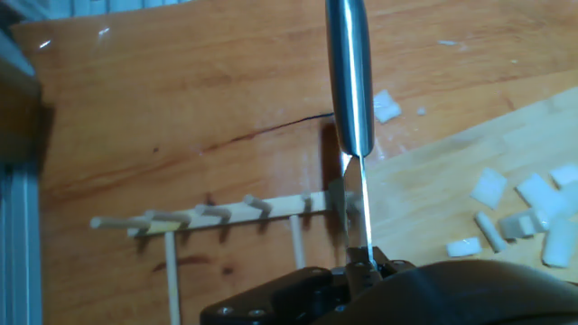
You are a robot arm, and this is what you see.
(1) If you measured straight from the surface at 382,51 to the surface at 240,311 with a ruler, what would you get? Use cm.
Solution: 39.9
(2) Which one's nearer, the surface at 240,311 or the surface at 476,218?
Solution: surface at 240,311
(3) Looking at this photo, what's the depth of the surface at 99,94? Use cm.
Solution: 47.4
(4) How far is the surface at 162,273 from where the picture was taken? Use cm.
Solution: 42.9
